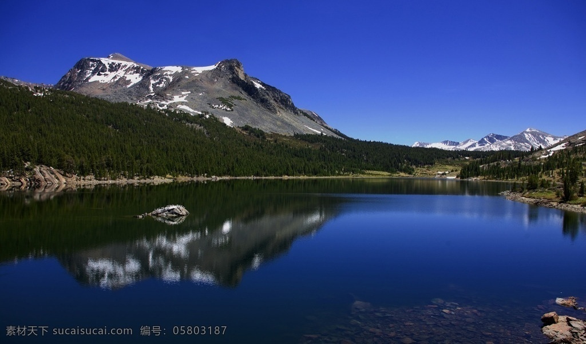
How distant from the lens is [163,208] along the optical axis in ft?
159

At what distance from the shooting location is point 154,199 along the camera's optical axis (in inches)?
2628

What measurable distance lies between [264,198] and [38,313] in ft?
195

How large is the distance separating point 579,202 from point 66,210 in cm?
8072

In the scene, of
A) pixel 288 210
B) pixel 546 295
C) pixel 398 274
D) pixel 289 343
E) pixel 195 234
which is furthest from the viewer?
pixel 288 210

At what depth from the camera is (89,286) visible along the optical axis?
22469mm

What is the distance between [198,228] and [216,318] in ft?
79.8

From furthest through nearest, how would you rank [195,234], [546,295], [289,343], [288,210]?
[288,210] → [195,234] → [546,295] → [289,343]

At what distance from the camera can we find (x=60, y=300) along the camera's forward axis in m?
20.0

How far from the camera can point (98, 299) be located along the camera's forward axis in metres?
20.3

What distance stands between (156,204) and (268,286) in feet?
136

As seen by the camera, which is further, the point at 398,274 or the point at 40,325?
the point at 398,274

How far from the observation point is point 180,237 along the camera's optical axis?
119 ft

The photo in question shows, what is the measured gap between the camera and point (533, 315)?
18.7 m

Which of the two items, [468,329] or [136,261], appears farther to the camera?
[136,261]

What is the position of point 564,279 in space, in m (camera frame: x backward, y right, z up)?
(-25.36, 17.88, -7.10)

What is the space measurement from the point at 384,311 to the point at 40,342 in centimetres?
1501

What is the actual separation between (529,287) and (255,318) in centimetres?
1688

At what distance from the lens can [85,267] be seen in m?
26.0

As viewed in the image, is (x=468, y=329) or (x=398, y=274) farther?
(x=398, y=274)

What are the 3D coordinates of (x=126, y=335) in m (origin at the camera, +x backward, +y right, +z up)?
(-16.20, -6.99, -6.90)

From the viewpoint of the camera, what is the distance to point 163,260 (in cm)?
2798

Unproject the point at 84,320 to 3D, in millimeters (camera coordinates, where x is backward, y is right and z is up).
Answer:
(-17516, -9484, -6752)
